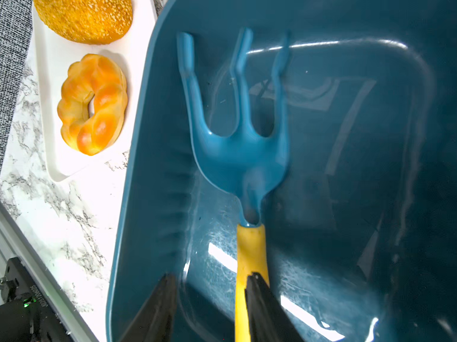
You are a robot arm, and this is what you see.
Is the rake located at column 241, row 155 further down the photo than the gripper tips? no
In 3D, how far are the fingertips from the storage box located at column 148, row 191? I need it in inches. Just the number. 2.8
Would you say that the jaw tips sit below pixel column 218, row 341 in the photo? no
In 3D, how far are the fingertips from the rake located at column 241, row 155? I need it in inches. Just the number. 2.9
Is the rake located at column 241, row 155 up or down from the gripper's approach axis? up
